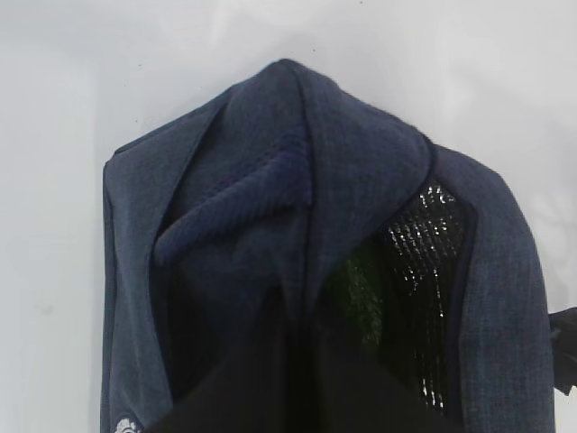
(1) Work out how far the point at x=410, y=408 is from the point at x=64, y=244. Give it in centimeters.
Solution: I get 27.6 centimeters.
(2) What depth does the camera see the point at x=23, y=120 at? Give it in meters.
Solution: The depth is 0.294 meters.
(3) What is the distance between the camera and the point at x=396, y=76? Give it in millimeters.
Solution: Approximately 391 millimeters.
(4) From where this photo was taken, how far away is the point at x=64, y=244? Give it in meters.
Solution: The point at x=64, y=244 sits about 0.290 meters away.
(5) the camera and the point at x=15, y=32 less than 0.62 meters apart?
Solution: Yes.
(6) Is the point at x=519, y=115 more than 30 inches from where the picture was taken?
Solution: No.
